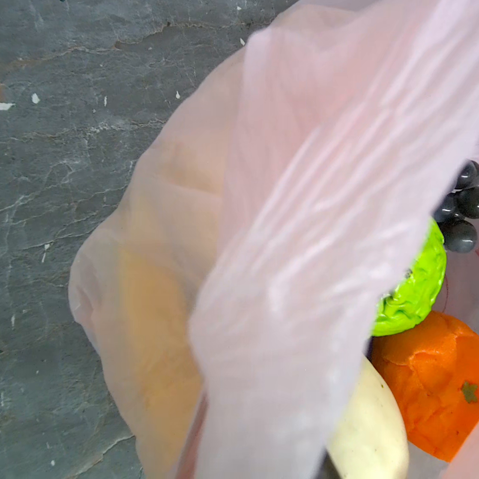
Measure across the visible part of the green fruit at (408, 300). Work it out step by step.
Real size ≈ 4.7 cm
Edge pixels: (387, 335), (443, 244)
Apparent size = √((443 - 387)² + (335 - 244)²) = 107 px
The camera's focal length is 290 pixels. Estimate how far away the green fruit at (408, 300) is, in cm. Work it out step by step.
Depth = focal length · real size / apparent size = 290 · 4.7 / 107 = 12.7 cm
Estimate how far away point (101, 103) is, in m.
0.164
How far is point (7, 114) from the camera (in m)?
0.151
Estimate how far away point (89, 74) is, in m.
0.165
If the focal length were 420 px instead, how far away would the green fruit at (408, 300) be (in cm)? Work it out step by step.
Depth = focal length · real size / apparent size = 420 · 4.7 / 107 = 18.4 cm
